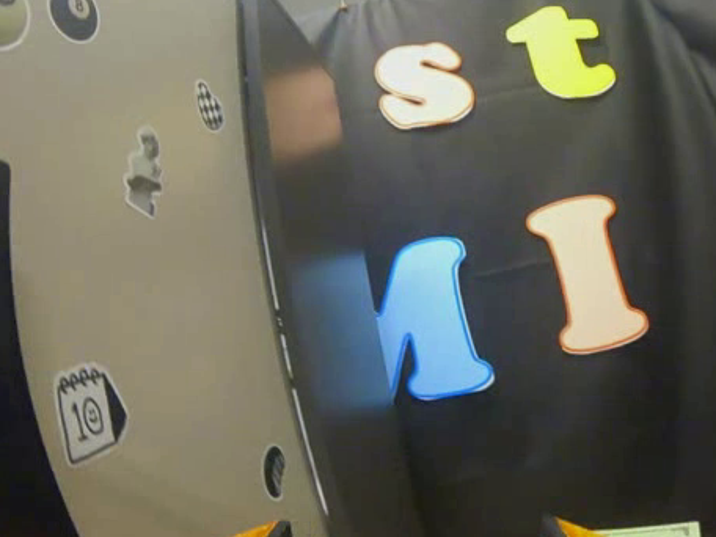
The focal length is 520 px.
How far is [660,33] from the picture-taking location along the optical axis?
718 millimetres

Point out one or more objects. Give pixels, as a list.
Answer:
- door [112,261]

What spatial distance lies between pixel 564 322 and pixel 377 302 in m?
0.31

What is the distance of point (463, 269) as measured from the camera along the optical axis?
0.80m

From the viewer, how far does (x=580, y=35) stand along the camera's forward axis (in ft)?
2.62

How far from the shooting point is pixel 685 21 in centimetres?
67.3

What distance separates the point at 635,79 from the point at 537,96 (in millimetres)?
187

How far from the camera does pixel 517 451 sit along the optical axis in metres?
0.73

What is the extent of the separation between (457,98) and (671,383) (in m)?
0.66

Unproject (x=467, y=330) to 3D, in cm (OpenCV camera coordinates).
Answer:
(17.3, 11.1, 78.1)

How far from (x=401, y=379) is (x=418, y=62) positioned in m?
0.66

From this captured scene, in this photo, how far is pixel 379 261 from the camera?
0.84 metres

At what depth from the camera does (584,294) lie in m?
0.73

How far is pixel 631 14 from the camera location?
2.492ft

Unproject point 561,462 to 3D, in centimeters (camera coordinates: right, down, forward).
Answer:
(32.1, 34.8, 69.9)
